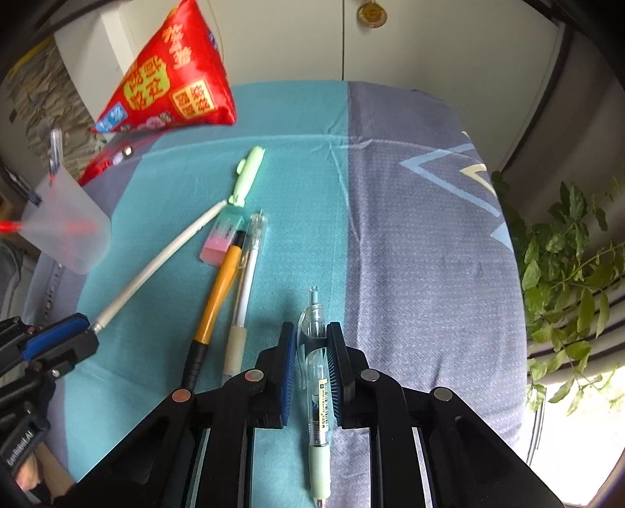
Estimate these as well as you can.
depth from camera for the spot at pixel <176, 212>
Answer in a sentence.
=> The z-distance from the camera to the spot at pixel <176, 212> is 19 centimetres.
Q: distance between the spot at pixel <454, 98> and the spot at pixel <176, 212>? Answer in a sentence.
=> The straight-line distance between the spot at pixel <454, 98> and the spot at pixel <176, 212> is 64 centimetres.
does the spot at pixel <213, 449> sit closer to the lens than the spot at pixel <330, 288> does
True or false?
=> true
Which object has the greater depth, the spot at pixel <454, 98> or the spot at pixel <486, 238>? Answer in a sentence.
=> As for the spot at pixel <454, 98> and the spot at pixel <486, 238>, the farther away is the spot at pixel <454, 98>.
Work out whether the spot at pixel <375, 215> or the spot at pixel <391, 146> is the more distant one. Answer in a sentence.
=> Between the spot at pixel <375, 215> and the spot at pixel <391, 146>, the more distant from the lens is the spot at pixel <391, 146>.
